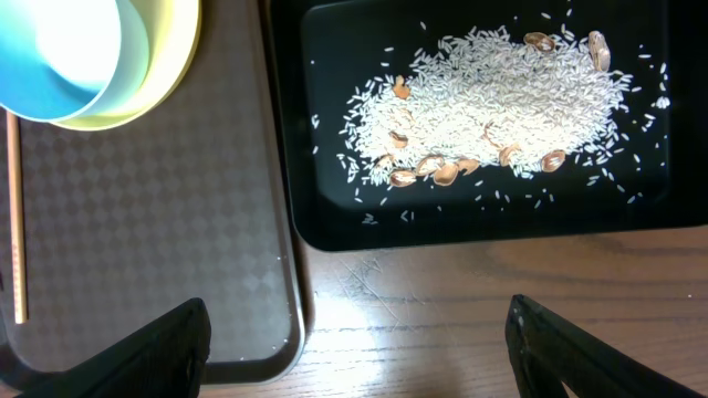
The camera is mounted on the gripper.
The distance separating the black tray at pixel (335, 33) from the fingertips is twenty-three centimetres.
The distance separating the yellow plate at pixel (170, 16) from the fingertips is twenty-eight centimetres.
